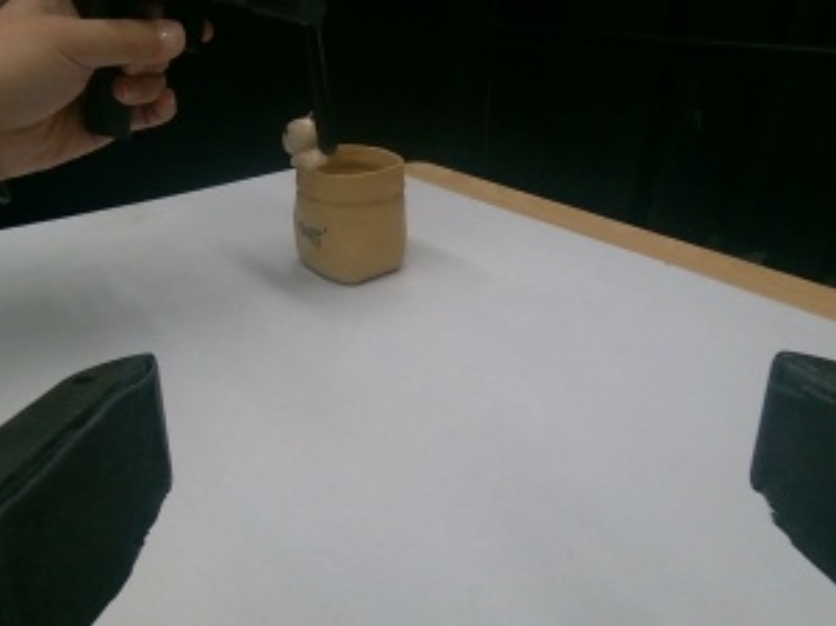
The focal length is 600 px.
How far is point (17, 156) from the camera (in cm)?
31.9
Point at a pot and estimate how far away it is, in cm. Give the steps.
Pixel: (350, 214)
Endpoints: (295, 203), (403, 196)
Size in the image = sqrt((403 - 295)**2 + (203 - 196)**2) = 108 px
Physical size ~ 7.3 cm
Depth = focal length * physical size / size in the image = 600 * 7.3 / 108 = 40.6 cm
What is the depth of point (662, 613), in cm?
20.2
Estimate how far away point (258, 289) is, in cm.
41.2
